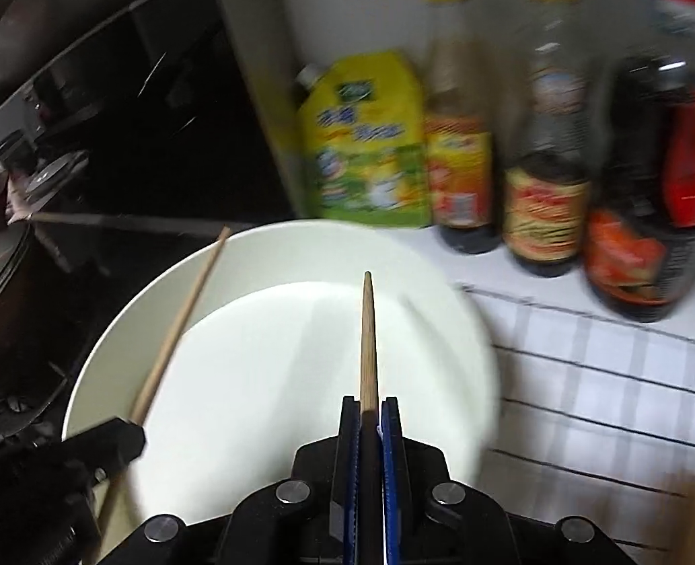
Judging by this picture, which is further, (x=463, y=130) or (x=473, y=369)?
(x=463, y=130)

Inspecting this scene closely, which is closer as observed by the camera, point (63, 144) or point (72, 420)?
point (72, 420)

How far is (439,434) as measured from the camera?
9.29 inches

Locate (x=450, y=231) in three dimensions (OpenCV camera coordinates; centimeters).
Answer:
(9.1, -4.6, 35.8)

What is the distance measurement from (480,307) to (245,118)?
0.864ft

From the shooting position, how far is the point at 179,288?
1.084 ft

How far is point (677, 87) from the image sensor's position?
0.167m

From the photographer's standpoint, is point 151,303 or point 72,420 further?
point 151,303

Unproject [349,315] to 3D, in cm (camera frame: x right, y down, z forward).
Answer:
(0.2, 2.6, 31.8)

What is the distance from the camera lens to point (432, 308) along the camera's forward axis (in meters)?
0.269

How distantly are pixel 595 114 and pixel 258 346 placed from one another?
306 millimetres

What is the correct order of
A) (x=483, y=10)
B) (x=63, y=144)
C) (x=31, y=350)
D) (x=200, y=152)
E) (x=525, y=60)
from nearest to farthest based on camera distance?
(x=525, y=60), (x=483, y=10), (x=31, y=350), (x=200, y=152), (x=63, y=144)

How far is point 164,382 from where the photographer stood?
1.030ft

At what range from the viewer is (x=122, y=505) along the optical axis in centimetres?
23.9

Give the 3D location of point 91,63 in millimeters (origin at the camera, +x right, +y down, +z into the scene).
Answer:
(-318, -278, 388)

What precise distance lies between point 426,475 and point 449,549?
22 millimetres

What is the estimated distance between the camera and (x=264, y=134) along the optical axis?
1.184 ft

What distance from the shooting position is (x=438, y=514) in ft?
0.232

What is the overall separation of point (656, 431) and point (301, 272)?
30.3 cm

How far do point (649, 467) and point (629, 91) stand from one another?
0.797 ft

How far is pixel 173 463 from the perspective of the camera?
26.0 cm

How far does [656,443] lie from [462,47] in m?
0.305

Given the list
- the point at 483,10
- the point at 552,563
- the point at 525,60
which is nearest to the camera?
the point at 552,563
